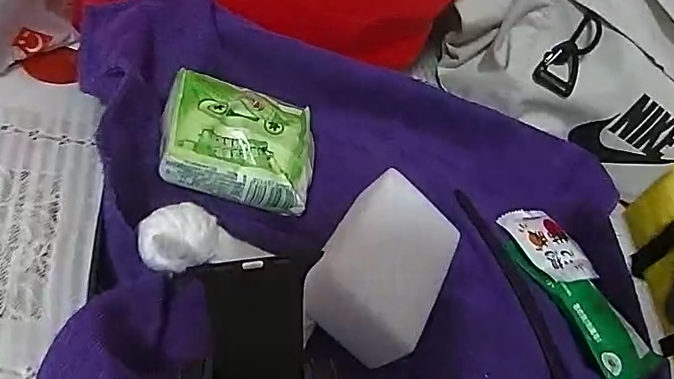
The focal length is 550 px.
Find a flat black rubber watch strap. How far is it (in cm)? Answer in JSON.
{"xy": [252, 331], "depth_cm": 11.9}
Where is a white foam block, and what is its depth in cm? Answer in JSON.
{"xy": [390, 278], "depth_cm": 22.1}
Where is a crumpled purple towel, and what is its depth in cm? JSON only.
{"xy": [443, 171], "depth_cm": 33.5}
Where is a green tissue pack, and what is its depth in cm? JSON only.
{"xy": [239, 144], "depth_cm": 24.6}
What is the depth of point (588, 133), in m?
0.351
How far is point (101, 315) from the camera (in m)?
0.179
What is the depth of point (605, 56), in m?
0.313
